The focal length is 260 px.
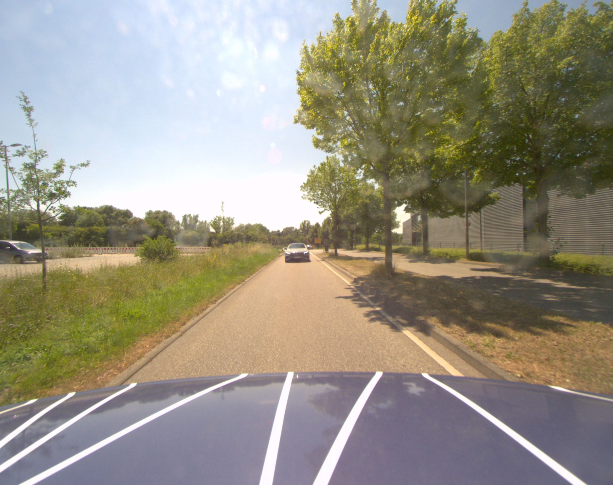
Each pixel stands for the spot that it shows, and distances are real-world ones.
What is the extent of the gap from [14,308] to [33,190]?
12.7 ft

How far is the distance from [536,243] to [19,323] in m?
15.5

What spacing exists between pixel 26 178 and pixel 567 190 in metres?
18.7

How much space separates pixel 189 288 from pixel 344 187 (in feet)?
52.6

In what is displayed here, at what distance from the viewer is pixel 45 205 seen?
576cm

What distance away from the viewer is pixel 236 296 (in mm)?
7931

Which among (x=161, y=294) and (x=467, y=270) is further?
(x=467, y=270)

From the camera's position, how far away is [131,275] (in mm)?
7464

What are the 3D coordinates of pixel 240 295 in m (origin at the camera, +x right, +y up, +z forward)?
(-2.10, -1.65, 8.13)

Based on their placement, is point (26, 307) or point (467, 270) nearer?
point (26, 307)

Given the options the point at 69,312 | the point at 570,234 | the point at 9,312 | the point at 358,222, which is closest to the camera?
the point at 9,312

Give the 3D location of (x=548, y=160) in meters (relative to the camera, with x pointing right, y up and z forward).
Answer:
(8.96, 3.06, 10.30)

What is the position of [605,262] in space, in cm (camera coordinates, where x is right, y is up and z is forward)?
(1312, -86, 1237)

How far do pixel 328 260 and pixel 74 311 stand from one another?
14.1 meters

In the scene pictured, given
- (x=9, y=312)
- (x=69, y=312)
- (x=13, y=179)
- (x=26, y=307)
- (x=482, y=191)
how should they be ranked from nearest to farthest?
(x=9, y=312) < (x=26, y=307) < (x=69, y=312) < (x=13, y=179) < (x=482, y=191)

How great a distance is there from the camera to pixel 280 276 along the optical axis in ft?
39.6

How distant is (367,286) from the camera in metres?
8.05

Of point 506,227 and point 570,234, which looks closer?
point 570,234

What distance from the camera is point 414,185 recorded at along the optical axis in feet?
57.5

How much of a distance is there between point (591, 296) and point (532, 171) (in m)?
7.05

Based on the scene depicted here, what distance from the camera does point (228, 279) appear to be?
1064cm

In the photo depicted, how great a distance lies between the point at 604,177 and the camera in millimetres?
10173

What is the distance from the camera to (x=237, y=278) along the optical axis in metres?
10.5
